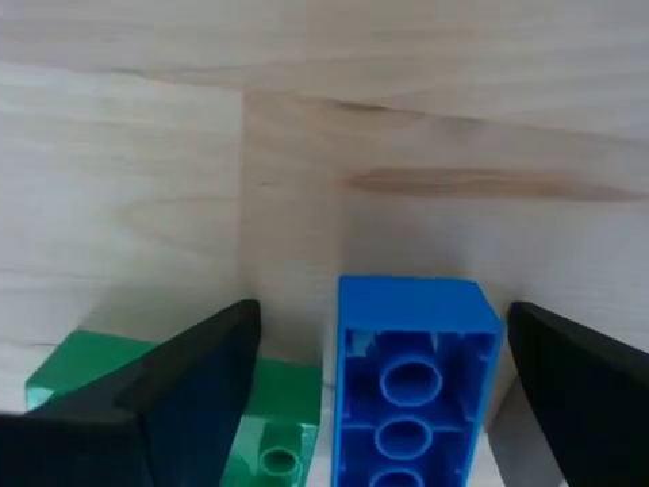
To reach the blue block at (419, 329), the green block at (277, 428) would have to move horizontally in the image, toward the right.
The way the green block at (277, 428) must go, vertically in the frame, to land at the blue block at (419, 329) is up.
